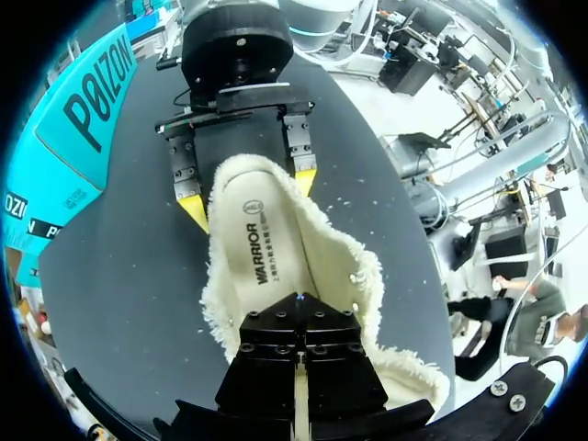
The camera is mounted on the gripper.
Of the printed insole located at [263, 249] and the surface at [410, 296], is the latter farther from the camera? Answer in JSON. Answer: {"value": true}
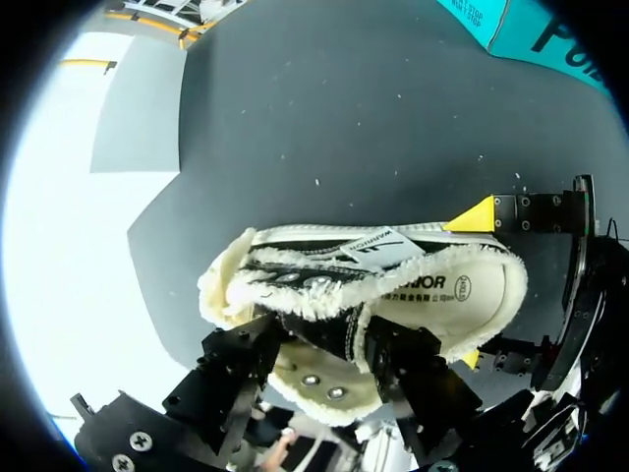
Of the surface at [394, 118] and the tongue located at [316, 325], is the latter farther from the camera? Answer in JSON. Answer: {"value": false}
